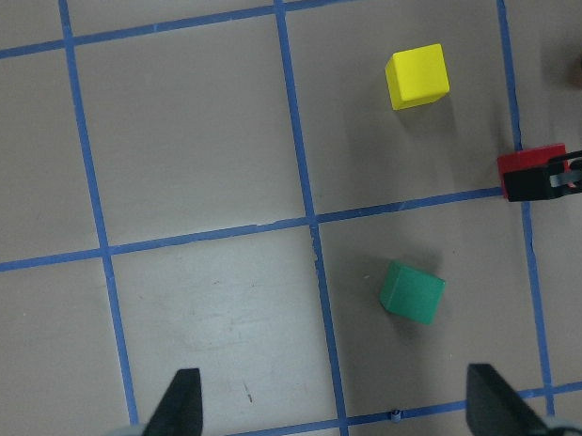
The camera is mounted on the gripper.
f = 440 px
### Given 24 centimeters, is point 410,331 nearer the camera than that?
no

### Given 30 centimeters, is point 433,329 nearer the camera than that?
no

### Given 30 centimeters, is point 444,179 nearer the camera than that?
no

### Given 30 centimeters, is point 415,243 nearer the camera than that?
no

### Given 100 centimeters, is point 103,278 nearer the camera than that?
yes

